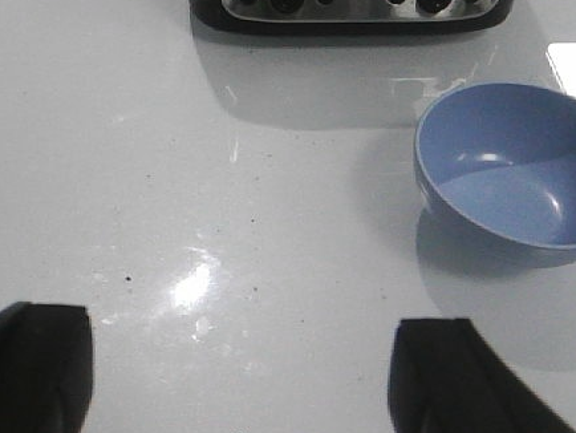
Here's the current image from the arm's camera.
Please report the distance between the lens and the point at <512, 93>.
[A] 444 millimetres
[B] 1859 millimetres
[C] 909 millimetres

A

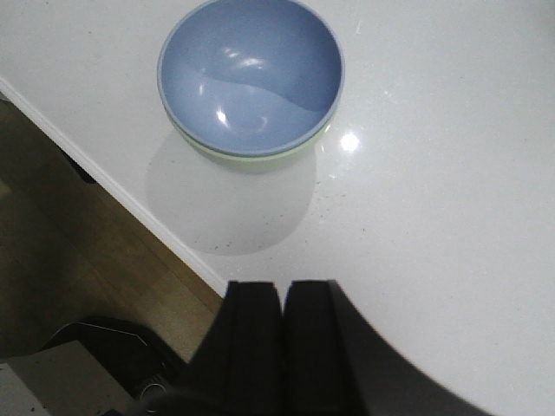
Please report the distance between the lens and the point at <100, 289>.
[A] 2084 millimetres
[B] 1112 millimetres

B

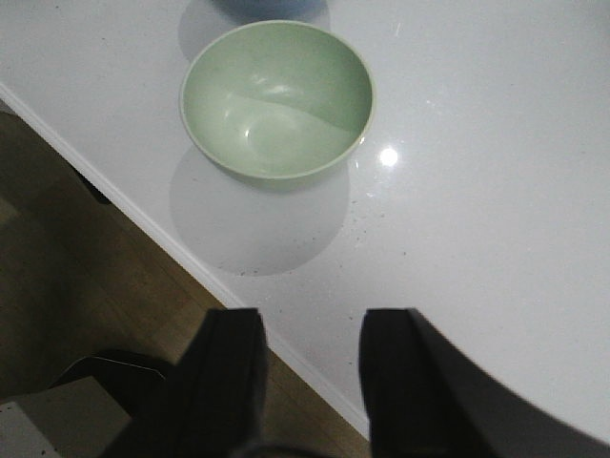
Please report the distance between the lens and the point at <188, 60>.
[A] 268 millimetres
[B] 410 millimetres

B

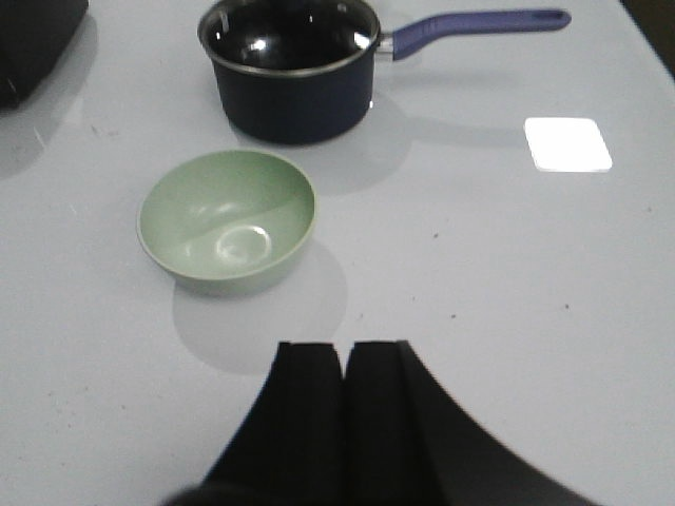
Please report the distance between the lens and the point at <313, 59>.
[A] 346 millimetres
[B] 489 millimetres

B

